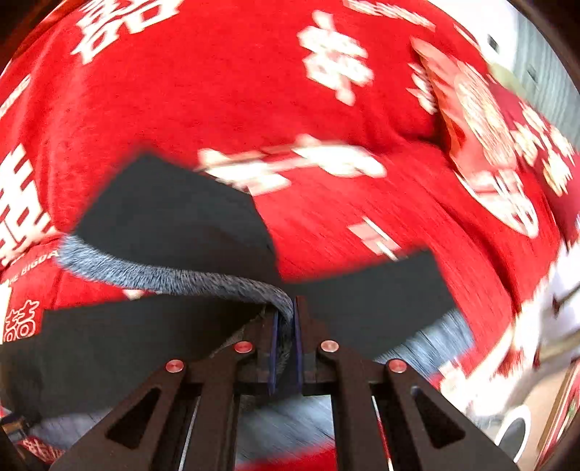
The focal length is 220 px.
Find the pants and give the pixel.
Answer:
(173, 217)

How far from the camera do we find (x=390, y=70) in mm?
358

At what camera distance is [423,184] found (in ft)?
1.24

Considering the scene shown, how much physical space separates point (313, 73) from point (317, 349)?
17.37 inches

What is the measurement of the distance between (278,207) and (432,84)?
21.64 inches

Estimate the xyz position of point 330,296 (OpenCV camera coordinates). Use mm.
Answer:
(45, 48, 212)

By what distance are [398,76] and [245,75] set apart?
1.222ft

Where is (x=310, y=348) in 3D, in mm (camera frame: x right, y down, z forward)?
(10, 37, 75)

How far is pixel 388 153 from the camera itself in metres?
0.45

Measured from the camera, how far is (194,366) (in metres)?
0.07

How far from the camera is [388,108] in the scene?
0.41m

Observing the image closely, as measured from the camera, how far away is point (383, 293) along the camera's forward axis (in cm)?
21.2

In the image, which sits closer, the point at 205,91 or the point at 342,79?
the point at 205,91

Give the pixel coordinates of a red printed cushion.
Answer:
(482, 145)

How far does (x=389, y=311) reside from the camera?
19.9 cm

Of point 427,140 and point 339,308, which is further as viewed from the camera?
point 427,140

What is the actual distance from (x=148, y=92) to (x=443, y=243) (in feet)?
1.72

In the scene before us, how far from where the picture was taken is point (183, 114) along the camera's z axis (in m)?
0.30

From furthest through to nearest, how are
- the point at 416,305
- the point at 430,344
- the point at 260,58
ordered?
the point at 260,58 → the point at 416,305 → the point at 430,344
